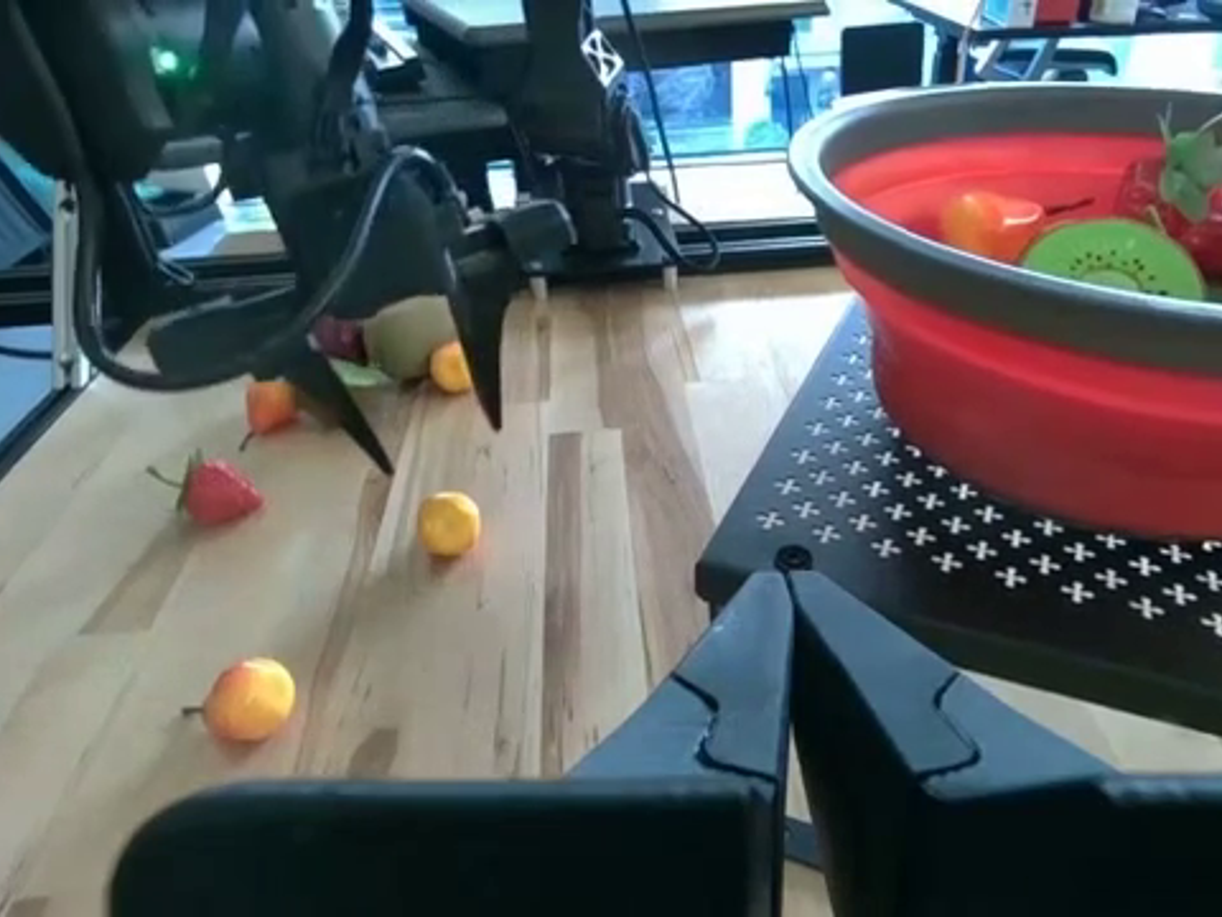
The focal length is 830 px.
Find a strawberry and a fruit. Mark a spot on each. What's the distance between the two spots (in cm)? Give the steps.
Strawberry: at (220, 497), depth ≈ 43.2 cm
Fruit: at (451, 518), depth ≈ 40.8 cm
Offset across the image ≈ 13.1 cm
Depth offset = 43.2 - 40.8 = 2.4 cm
Total distance = sqrt(offset across the image^2 + depth offset^2) = sqrt(13.1^2 + 2.4^2) = 13.3 cm
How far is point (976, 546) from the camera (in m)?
0.217
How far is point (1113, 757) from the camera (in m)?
0.320
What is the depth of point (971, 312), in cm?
17.0
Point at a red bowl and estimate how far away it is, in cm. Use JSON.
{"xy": [1157, 449], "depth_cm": 17.9}
